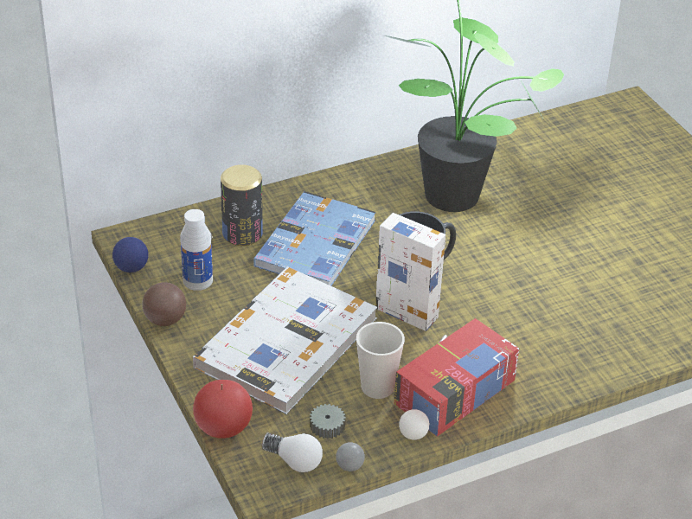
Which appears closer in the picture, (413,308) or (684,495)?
(684,495)

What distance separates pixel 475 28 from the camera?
2.35 metres

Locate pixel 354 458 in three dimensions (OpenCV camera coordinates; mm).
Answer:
(11, 272, 2038)

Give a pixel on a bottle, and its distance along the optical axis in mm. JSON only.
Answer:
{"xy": [196, 252], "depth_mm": 2288}

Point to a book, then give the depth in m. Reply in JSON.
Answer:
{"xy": [316, 238], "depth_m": 2.417}

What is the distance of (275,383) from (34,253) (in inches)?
69.67

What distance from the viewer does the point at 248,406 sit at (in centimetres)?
207.8

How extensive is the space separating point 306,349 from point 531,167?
62.6 cm

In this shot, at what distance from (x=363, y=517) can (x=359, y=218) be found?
2.907 feet

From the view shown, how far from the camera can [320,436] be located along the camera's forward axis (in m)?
2.11

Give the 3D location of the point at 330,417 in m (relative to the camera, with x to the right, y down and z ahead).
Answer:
(-0.022, 0.225, 2.115)

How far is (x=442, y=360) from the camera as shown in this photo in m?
2.14

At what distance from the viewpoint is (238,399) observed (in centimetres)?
206.6

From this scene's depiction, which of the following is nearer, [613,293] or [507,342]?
[507,342]

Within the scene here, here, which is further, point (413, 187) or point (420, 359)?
point (413, 187)

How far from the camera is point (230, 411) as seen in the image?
205.6cm

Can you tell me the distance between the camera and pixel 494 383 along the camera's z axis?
7.092 feet

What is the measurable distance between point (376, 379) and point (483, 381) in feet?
0.50

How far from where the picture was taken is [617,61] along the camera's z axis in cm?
451.8
